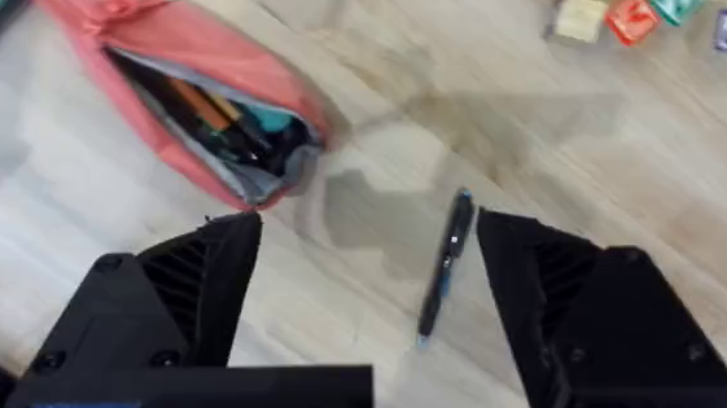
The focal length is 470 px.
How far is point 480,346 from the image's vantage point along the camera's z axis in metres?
0.42

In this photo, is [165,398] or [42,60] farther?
[42,60]

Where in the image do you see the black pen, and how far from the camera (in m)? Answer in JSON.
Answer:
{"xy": [447, 262], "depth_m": 0.400}

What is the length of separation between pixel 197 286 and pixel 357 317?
0.29 metres

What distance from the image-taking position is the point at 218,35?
1.150 ft

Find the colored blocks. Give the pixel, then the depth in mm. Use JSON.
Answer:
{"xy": [633, 11], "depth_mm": 331}

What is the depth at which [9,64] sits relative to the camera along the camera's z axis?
39.7cm

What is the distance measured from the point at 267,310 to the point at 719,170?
1.291 ft

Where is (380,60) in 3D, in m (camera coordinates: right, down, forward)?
(0.014, -0.116, 0.378)

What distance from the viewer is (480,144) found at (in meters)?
0.39

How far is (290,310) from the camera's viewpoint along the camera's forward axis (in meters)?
0.42

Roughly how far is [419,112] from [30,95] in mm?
329

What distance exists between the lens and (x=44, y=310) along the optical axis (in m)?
0.44

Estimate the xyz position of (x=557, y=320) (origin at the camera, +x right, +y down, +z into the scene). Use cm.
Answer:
(5.0, 3.0, 12.2)

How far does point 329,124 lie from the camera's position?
39.0cm

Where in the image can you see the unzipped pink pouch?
[193, 83]

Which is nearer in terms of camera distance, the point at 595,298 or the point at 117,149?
the point at 595,298

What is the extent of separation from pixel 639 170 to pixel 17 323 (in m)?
0.56

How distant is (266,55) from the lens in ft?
1.16

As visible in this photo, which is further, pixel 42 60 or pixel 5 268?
pixel 5 268
